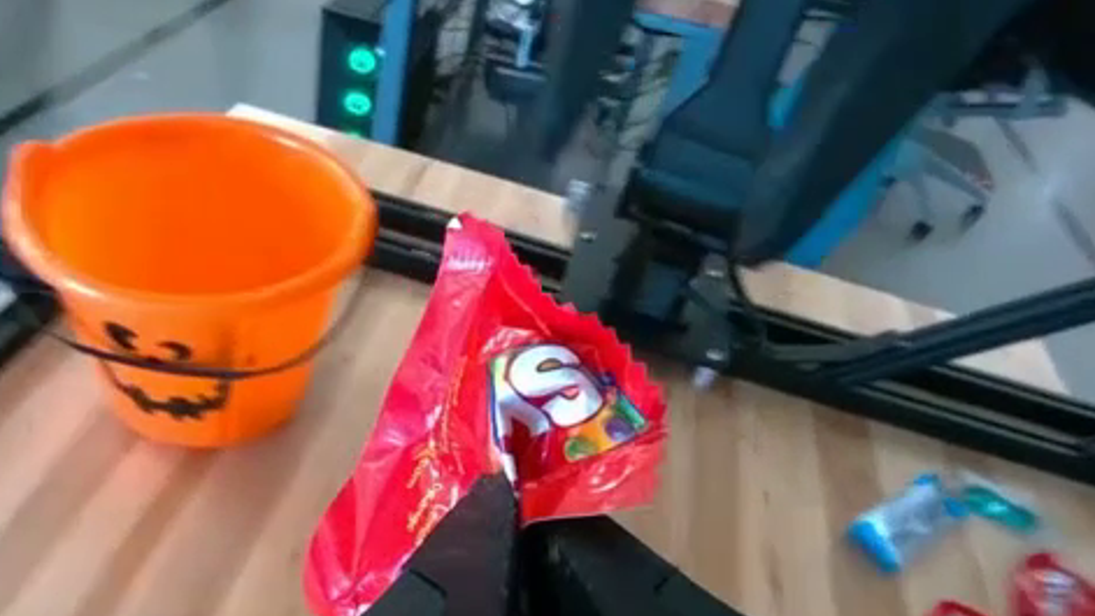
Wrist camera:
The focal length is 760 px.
Which way does the orange bucket at (x=194, y=221) need to move relative to the camera to reach the shiny red candy packet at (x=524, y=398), farther or closer?
Answer:
closer
With the orange bucket at (x=194, y=221) as the goal, is the required motion of the shiny red candy packet to the left or to the right in the image?
Answer:
left
To put the shiny red candy packet at the orange bucket at (x=194, y=221), which way in the frame must it move? Answer with up or down.
Answer:
up
